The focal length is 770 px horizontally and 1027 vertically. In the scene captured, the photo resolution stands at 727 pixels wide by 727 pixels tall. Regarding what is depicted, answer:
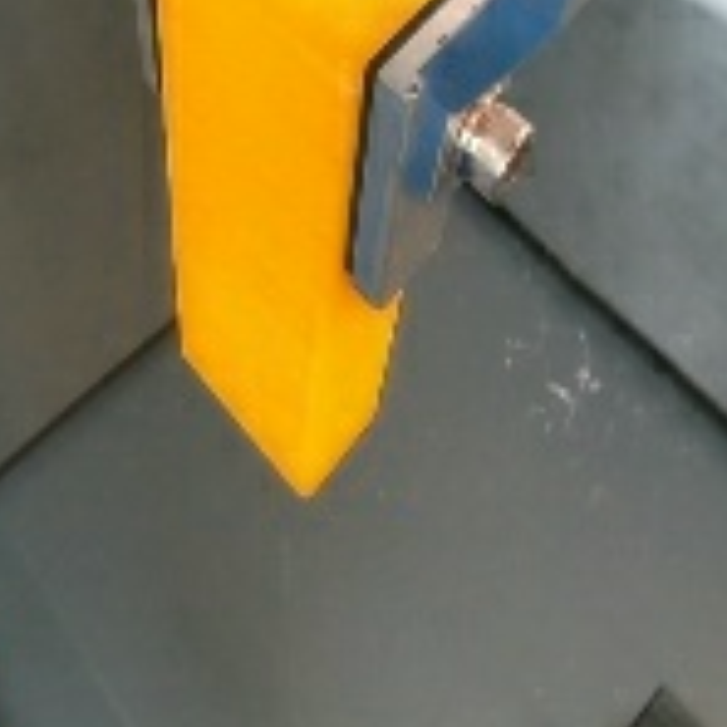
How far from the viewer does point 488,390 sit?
0.354m

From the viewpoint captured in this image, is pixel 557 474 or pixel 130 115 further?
pixel 557 474

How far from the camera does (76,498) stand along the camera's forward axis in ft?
0.960

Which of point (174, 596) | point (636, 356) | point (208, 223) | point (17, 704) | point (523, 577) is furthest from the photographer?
point (636, 356)

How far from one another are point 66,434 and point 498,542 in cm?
17.8

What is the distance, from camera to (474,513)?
326 mm

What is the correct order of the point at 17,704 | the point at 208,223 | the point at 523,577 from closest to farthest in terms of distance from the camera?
1. the point at 208,223
2. the point at 17,704
3. the point at 523,577

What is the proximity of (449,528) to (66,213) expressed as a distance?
7.12 inches

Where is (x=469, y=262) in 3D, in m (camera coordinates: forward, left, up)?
(0.384, -0.050, 0.037)

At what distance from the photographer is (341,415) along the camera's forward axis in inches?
7.02

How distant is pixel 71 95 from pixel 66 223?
38mm

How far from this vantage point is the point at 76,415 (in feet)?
1.007

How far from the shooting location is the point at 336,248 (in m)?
0.133

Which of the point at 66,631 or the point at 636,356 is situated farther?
the point at 636,356

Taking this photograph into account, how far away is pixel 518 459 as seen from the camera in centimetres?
34.2

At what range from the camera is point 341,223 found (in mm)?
128

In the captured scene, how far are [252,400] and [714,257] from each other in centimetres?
25.8

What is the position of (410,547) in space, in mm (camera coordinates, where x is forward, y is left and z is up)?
(314, -17, -54)

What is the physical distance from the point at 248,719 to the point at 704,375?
228 millimetres

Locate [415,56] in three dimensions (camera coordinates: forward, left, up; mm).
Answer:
(107, -7, 32)

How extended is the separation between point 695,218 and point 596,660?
0.508ft

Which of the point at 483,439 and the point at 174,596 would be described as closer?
the point at 174,596

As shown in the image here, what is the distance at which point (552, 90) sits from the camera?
1.255ft
